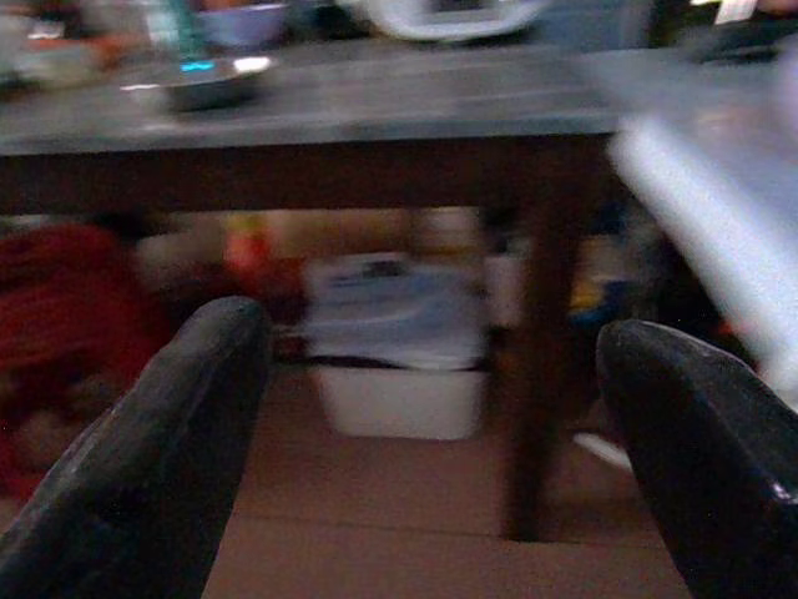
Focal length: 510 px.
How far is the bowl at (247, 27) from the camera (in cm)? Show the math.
True size ≈ 13.7 cm
Edges: (206, 33), (285, 22)
Size in the image = √((285 - 206)² + (33 - 22)²) = 80 px
Depth = focal length × true size / size in the image = 510 × 13.7 / 80 = 87.3 cm
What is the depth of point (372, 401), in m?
0.980
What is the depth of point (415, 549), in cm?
85.0
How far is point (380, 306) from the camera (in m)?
0.969
